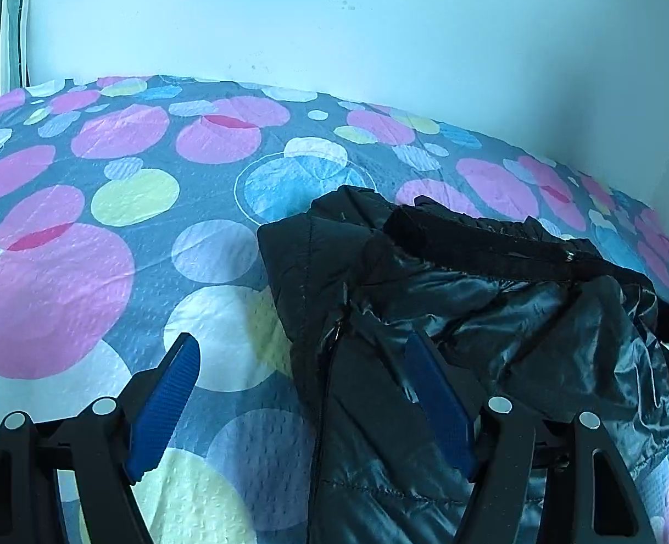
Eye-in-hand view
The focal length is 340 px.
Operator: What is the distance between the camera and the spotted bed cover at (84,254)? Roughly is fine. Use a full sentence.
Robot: The spotted bed cover at (84,254) has a depth from the camera of 24 cm.
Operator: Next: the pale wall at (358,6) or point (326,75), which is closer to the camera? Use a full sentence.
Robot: Between the pale wall at (358,6) and point (326,75), the lens is nearest to the pale wall at (358,6).
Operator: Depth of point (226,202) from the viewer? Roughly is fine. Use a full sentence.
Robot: The distance between the lens and point (226,202) is 33 cm.
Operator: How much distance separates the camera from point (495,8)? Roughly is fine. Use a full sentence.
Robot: From where the picture was taken, point (495,8) is about 46 cm away.
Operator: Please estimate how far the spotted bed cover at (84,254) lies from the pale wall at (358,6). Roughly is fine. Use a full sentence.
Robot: In the real scene, the spotted bed cover at (84,254) and the pale wall at (358,6) are separated by 60 cm, point to point.
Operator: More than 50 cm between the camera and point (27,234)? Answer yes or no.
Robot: No
